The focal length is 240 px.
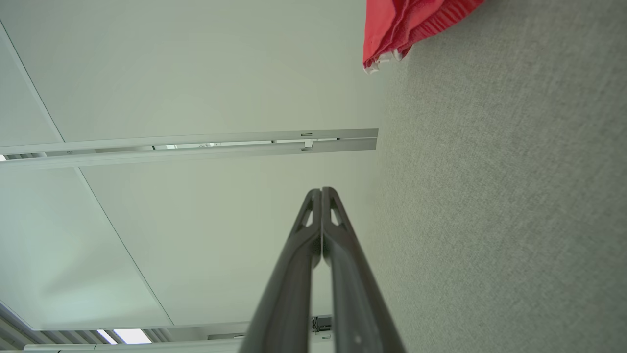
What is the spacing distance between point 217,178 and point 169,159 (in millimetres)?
153

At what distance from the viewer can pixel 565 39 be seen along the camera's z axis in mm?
110

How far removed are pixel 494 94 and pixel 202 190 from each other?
83.2cm

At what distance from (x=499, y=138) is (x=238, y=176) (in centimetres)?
75.0

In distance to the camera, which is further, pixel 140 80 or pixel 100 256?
pixel 100 256

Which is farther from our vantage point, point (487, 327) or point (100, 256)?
point (100, 256)

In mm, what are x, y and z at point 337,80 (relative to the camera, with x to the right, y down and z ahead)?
(75, -271, 684)

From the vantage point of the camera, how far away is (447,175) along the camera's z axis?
21.0 cm

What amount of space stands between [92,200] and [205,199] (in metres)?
0.38

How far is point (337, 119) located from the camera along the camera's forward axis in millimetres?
744

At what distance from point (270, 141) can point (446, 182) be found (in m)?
0.62

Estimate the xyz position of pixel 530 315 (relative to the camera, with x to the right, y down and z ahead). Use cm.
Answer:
(13.0, 8.3, 13.5)

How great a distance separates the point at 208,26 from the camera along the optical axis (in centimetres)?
60.1

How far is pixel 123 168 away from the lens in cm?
75.2

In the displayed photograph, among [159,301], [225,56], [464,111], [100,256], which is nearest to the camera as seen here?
[464,111]

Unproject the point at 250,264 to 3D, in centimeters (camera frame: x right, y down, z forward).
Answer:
(-25.9, 37.3, 101.4)

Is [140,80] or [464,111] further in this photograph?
[140,80]

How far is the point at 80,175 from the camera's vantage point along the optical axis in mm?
750

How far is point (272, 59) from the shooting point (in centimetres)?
64.8

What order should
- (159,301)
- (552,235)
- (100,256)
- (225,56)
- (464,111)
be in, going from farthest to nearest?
(159,301)
(100,256)
(225,56)
(464,111)
(552,235)

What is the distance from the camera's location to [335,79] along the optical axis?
68.2 cm

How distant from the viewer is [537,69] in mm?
126

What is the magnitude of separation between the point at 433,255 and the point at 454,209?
0.199 ft
